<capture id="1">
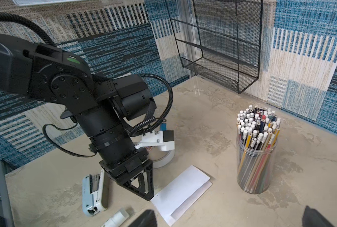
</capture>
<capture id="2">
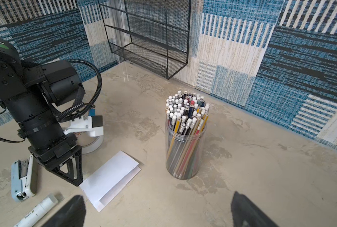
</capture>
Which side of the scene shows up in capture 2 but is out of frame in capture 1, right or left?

right

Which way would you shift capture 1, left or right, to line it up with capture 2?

left

